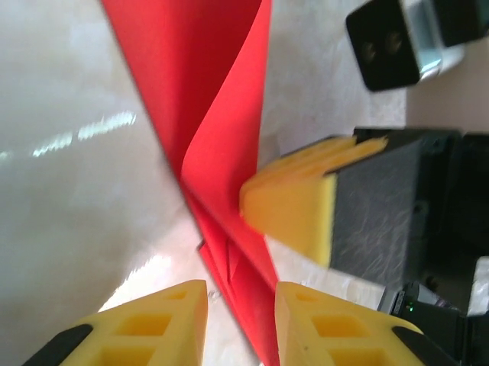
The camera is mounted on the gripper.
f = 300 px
The lateral move that lines the hand up with the creased red paper sheet at pixel [195, 52] is 0.018 metres to the left.
The TCP, moving up or down in the tool frame to center on the creased red paper sheet at pixel [195, 52], needs to go 0.067 metres up.
